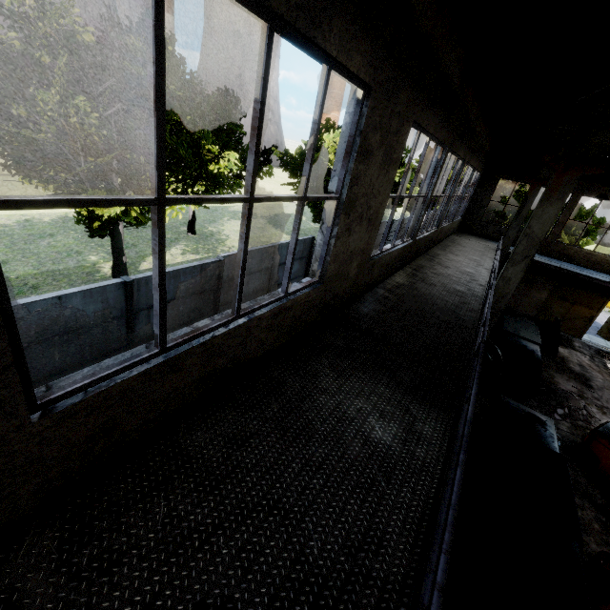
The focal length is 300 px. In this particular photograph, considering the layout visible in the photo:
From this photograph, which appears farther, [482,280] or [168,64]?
[168,64]

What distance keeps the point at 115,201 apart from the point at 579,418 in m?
15.7

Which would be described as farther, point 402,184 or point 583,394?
point 583,394

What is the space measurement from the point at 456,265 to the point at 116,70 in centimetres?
1356

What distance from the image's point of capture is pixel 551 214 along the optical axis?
7195mm

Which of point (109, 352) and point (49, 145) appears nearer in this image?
point (109, 352)

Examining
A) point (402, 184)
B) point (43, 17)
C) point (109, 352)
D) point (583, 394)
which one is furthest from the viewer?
point (583, 394)

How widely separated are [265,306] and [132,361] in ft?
5.52

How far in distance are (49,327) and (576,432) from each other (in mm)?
15903

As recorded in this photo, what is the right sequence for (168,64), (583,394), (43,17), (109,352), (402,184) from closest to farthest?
(402,184) → (109,352) → (43,17) → (168,64) → (583,394)

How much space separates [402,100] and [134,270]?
1511 centimetres

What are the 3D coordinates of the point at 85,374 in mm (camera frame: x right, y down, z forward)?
(-1677, 527, 2328)

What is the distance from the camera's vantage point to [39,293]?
40.2ft

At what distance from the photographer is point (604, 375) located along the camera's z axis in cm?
1507

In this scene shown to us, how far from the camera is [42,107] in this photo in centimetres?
935

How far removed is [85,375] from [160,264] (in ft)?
3.35

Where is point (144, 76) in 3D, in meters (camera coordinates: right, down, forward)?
(-5.55, -7.89, 10.54)

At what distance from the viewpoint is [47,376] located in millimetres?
6508

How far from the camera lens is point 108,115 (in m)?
12.2

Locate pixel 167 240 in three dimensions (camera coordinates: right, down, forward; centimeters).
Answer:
(-917, -428, 2030)

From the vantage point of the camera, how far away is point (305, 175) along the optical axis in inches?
136

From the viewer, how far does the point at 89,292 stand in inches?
254

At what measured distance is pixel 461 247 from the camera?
15.2 m
